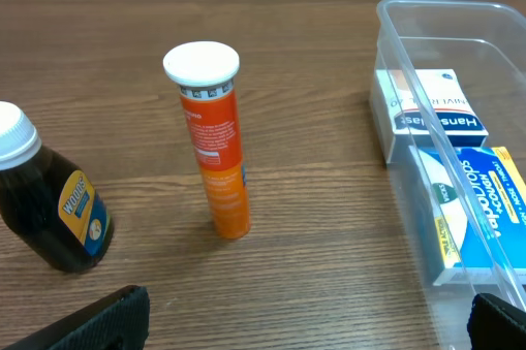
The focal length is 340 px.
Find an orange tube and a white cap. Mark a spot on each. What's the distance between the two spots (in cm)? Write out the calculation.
Orange tube: pixel (199, 62), depth: about 15.4 cm
White cap: pixel (7, 134), depth: about 15.6 cm
Difference in the image plane: about 9.7 cm
Depth difference = 15.6 - 15.4 = 0.2 cm
Total distance = sqrt(difference in the image plane^2 + depth difference^2) = sqrt(9.7^2 + 0.2^2) = 9.7 cm
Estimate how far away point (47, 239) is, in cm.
19.0
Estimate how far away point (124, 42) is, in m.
0.433
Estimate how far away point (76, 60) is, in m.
0.401
